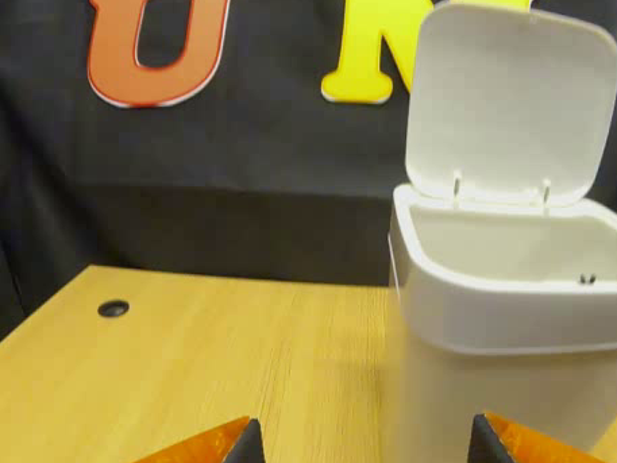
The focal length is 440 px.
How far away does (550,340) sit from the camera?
18.2 centimetres

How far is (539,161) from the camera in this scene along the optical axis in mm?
318

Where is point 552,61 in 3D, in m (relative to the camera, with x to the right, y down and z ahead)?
(0.190, -0.159, 0.281)

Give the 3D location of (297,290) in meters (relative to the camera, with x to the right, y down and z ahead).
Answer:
(-0.018, 0.104, 0.661)

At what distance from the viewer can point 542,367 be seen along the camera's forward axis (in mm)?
194

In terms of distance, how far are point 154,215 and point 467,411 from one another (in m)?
0.617

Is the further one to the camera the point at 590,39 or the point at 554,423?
the point at 590,39

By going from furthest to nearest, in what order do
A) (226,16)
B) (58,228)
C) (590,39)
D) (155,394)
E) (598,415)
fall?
1. (58,228)
2. (226,16)
3. (155,394)
4. (590,39)
5. (598,415)

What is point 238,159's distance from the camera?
2.155 feet

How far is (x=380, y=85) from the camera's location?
0.601m

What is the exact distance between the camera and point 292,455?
0.340 meters

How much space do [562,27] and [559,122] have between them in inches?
3.65

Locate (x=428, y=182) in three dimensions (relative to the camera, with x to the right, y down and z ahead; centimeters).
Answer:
(9.7, -4.6, 33.9)

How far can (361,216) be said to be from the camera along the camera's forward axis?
65.8cm

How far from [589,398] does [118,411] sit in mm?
424

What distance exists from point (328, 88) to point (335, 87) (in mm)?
10

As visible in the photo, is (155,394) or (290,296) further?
(290,296)

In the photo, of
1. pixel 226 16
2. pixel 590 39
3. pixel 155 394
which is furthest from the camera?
pixel 226 16

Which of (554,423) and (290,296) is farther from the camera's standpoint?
(290,296)

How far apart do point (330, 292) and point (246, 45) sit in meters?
0.456

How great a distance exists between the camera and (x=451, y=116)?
0.315 meters

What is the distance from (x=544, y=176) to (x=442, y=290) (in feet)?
0.700

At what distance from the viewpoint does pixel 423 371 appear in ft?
0.690
